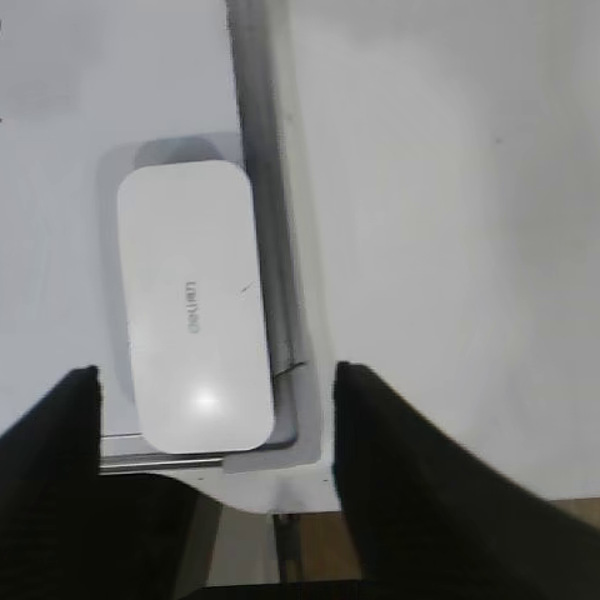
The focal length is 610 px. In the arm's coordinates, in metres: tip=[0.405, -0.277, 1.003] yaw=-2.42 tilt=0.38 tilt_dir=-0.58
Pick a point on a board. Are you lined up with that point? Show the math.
Board: at (441, 224)
Spot straight below the gripper: (242, 312)
Error right in the picture ≈ 0.095 m
Error up in the picture ≈ 0.039 m
Picture right, in the arm's axes = (cos(yaw), sin(yaw)) = (cos(-2.42), sin(-2.42)) = (-0.751, -0.661)
Picture up, in the arm's axes = (-sin(yaw), cos(yaw)) = (0.661, -0.751)
Move = error right · picture right + error up · picture up = 0.095 · (-0.751, -0.661) + 0.039 · (0.661, -0.751) = (-0.046, -0.092) m
New position = tip + move = (0.405, -0.277) + (-0.046, -0.092) = (0.359, -0.369) m
Length of the move = √((-0.046)² + (-0.092)²) = 0.103 m
Lined up (within 0.02 m)? 0.103 ≥ 0.02, so no
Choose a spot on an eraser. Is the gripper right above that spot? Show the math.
Eraser: at (191, 305)
Spot straight below the gripper: (242, 312)
Error right in the picture ≈ -0.023 m
Error up in the picture ≈ 0.003 m
Picture right, in the arm's axes = (cos(yaw), sin(yaw)) = (cos(-2.42), sin(-2.42)) = (-0.751, -0.661)
Picture up, in the arm's axes = (-sin(yaw), cos(yaw)) = (0.661, -0.751)
Move = error right · picture right + error up · picture up = -0.023 · (-0.751, -0.661) + 0.003 · (0.661, -0.751) = (0.019, 0.013) m
New position = tip + move = (0.405, -0.277) + (0.019, 0.013) = (0.424, -0.264) m
Length of the move = √(0.019² + 0.013²) = 0.023 m
Lined up (within 0.02 m)? 0.023 ≥ 0.02, so no
